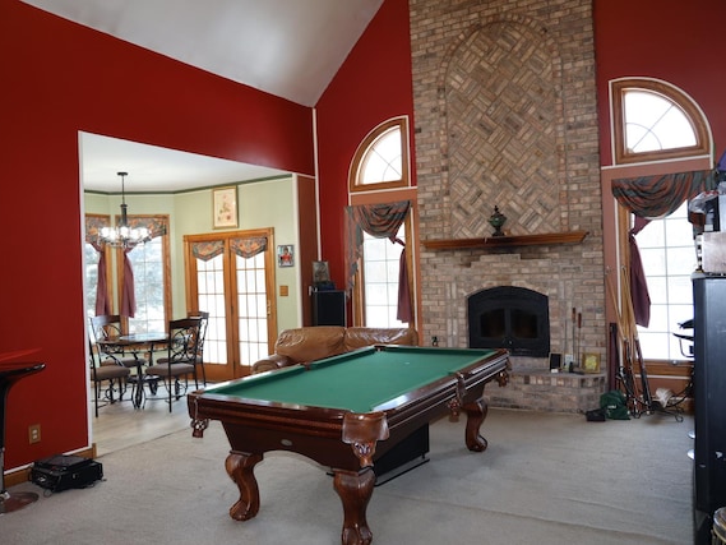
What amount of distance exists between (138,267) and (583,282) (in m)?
6.22

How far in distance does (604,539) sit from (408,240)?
15.3 ft

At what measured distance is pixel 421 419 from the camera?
346 cm

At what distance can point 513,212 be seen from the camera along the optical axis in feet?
22.4

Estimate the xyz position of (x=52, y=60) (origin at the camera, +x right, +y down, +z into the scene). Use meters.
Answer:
(-2.56, -1.75, 5.04)

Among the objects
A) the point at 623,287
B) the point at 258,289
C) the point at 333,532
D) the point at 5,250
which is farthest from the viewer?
the point at 258,289

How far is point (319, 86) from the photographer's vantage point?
7.95m

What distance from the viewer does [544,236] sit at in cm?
642

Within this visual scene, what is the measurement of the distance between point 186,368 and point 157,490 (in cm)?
296

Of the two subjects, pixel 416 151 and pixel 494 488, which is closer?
pixel 494 488

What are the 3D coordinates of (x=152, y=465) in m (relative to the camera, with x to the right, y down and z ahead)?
(-1.73, 1.59, 5.03)

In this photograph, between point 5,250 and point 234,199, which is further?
point 234,199

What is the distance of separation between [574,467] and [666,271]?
2.77 meters

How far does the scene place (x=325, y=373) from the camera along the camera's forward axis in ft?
13.9

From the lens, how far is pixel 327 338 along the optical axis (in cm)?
660

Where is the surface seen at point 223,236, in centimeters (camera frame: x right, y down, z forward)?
(-199, -51, 874)

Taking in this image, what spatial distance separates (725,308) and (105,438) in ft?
17.8

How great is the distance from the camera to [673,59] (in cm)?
619

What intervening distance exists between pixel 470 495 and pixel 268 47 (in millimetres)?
5167

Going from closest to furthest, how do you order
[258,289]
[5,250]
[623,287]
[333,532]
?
1. [333,532]
2. [5,250]
3. [623,287]
4. [258,289]

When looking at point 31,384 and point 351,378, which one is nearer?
point 351,378

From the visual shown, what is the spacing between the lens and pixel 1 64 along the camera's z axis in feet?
15.4

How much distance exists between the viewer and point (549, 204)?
21.8 feet
